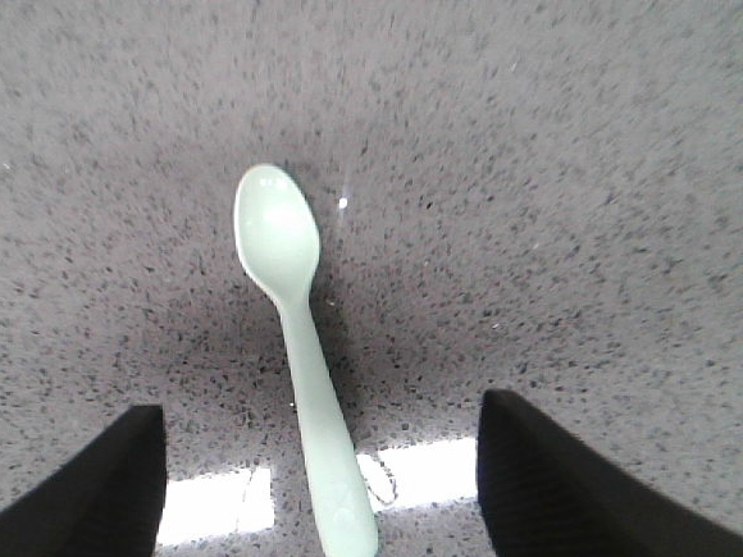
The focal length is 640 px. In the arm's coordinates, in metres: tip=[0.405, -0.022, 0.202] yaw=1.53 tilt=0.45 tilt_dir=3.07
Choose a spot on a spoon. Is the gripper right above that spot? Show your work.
Spoon: at (274, 227)
Spot straight below the gripper: (305, 383)
Error right in the picture ≈ -0.012 m
Error up in the picture ≈ 0.061 m
Picture right, in the arm's axes = (cos(yaw), sin(yaw)) = (cos(1.53), sin(1.53)) = (0.041, 0.999)
Picture up, in the arm's axes = (-sin(yaw), cos(yaw)) = (-0.999, 0.041)
Move = error right × picture right + error up × picture up = -0.012 × (0.041, 0.999) + 0.061 × (-0.999, 0.041) = (-0.061, -0.009) m
New position = tip + move = (0.405, -0.022) + (-0.061, -0.009) = (0.344, -0.031) m
Length of the move = √((-0.061)² + (-0.009)²) = 0.062 m
Lined up (within 0.02 m)? 0.062 ≥ 0.02, so no
